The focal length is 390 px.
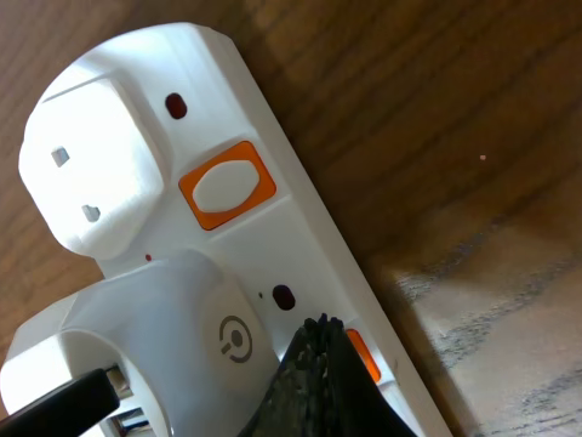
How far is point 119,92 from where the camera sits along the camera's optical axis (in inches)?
3.96

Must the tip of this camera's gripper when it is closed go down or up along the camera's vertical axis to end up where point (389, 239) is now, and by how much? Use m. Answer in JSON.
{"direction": "up", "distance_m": 0.028}

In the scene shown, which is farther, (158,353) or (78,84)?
(78,84)

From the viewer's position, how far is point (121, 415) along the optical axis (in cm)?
8.1

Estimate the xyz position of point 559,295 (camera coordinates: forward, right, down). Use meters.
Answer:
(0.096, 0.068, 0.019)

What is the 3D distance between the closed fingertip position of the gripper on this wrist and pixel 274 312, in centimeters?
1.3

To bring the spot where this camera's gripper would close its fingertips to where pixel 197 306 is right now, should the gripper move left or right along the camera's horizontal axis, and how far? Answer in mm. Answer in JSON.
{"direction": "left", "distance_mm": 20}

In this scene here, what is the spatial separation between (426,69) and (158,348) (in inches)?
3.45

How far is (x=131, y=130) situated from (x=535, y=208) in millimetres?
102

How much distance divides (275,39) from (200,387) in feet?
0.295

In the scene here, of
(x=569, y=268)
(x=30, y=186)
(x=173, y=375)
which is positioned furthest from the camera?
(x=30, y=186)

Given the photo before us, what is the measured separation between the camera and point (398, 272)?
0.111m

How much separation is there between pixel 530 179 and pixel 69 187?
0.123m

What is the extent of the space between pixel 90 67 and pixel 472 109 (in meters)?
0.099

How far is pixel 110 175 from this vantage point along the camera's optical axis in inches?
4.20

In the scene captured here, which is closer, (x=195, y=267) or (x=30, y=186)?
(x=195, y=267)

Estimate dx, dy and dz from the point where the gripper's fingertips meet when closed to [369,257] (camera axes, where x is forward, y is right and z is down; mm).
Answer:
(18, 20, -23)

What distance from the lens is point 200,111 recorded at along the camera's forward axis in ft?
0.328

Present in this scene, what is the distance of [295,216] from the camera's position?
99 millimetres

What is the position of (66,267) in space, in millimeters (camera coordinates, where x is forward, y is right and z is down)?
(165, -93, 20)

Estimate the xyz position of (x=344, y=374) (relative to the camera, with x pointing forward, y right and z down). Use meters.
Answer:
(0.067, 0.009, 0.027)

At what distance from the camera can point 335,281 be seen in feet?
0.326

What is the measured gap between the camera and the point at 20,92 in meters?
0.152

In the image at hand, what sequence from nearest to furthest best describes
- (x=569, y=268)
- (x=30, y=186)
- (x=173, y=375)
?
(x=173, y=375), (x=569, y=268), (x=30, y=186)

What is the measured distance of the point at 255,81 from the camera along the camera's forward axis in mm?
112

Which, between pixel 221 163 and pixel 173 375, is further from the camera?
pixel 221 163
